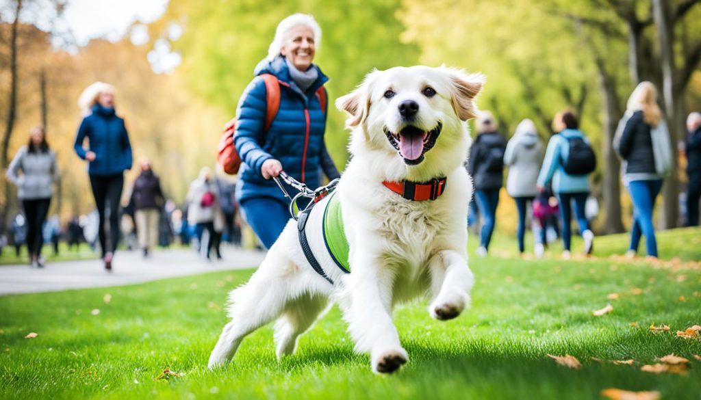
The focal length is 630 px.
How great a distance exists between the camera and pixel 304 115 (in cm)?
474

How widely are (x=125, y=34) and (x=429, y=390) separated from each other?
33879mm

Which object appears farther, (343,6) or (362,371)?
(343,6)

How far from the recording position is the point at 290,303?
4059 mm

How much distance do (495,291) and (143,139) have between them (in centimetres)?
2962

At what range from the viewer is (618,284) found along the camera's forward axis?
7.45 meters

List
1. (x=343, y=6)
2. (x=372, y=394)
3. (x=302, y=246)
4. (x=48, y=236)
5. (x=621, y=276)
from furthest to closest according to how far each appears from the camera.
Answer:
(x=48, y=236) → (x=343, y=6) → (x=621, y=276) → (x=302, y=246) → (x=372, y=394)

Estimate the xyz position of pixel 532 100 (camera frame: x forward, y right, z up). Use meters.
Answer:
(22.53, 6.46, 3.55)

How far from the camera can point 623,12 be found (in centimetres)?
1516

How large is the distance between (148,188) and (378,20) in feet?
38.5

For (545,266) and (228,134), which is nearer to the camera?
(228,134)

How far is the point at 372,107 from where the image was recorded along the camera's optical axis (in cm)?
360

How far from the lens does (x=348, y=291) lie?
347 cm

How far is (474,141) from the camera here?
11.9 meters

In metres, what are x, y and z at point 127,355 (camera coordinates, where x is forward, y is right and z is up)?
(4.64, -1.63, -1.14)

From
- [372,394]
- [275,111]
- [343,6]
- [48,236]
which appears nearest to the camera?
[372,394]

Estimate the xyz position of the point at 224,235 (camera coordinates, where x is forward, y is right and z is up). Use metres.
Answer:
(26.95, -5.37, -1.51)

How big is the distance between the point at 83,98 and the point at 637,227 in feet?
30.3

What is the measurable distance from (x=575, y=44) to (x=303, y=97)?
600 inches

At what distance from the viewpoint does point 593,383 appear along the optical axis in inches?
97.8

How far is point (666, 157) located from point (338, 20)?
49.0 feet

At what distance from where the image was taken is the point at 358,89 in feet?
12.2

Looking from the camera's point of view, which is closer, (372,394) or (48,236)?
(372,394)
